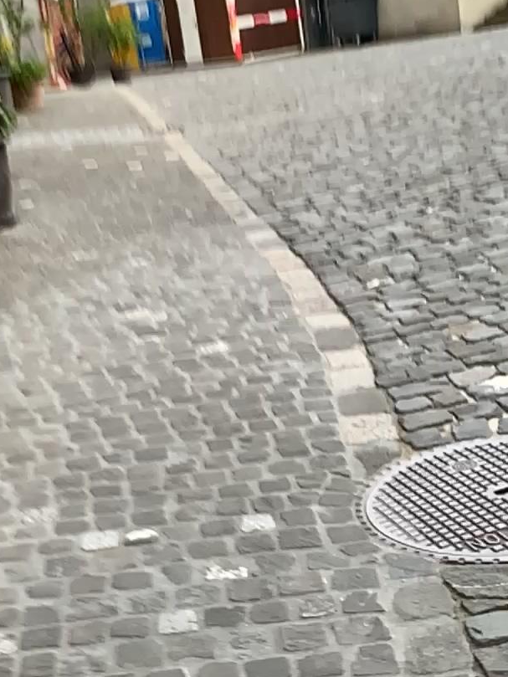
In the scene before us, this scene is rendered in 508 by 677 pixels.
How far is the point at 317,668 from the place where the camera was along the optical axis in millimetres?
2619

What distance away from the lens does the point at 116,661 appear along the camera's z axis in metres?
2.69

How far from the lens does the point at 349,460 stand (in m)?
3.65

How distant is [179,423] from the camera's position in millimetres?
4007

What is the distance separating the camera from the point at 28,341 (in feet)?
16.3
